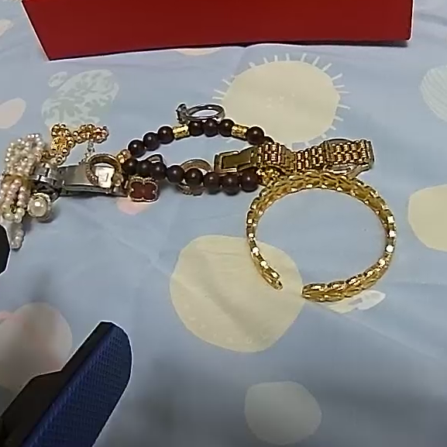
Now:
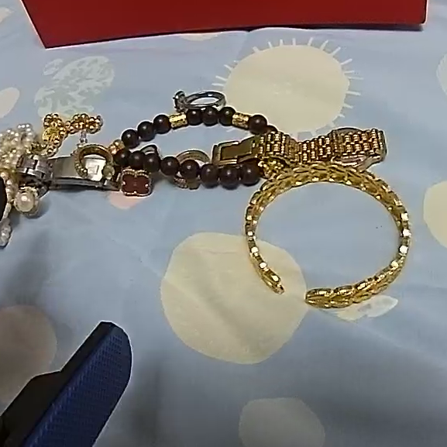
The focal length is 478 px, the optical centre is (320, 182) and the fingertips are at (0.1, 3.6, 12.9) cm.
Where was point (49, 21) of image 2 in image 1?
[52, 35]
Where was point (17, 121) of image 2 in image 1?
[25, 131]
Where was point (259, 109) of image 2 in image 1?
[256, 121]
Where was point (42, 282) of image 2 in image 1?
[56, 282]
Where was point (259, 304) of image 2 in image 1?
[260, 299]
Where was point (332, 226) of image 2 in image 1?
[325, 228]
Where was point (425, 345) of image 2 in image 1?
[411, 335]
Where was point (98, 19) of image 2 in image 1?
[101, 34]
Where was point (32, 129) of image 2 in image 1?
[41, 139]
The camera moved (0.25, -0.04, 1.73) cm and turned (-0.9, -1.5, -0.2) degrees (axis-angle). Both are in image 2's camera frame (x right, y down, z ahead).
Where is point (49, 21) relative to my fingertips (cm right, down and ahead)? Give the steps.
Match in image 1: (52, 35)
Lens distortion: too large to triangulate
Depth by eye: about 24.9 cm
Right of the camera: about -16.8 cm
Down from the camera: about -10.0 cm
Offset = (right, down, depth) - fingertips = (-16.8, -10.0, 24.9) - (0.1, 3.6, 12.9) = (-16.9, -13.6, 12.0) cm
Between the fingers? no
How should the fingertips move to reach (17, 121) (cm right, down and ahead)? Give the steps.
Match in image 1: (25, 131)
Lens distortion: too large to triangulate
Depth by eye: about 22.2 cm
Right of the camera: about -16.6 cm
Down from the camera: about -3.3 cm
Offset = (right, down, depth) - fingertips = (-16.6, -3.3, 22.2) - (0.1, 3.6, 12.9) = (-16.7, -6.9, 9.3) cm
Between the fingers? no
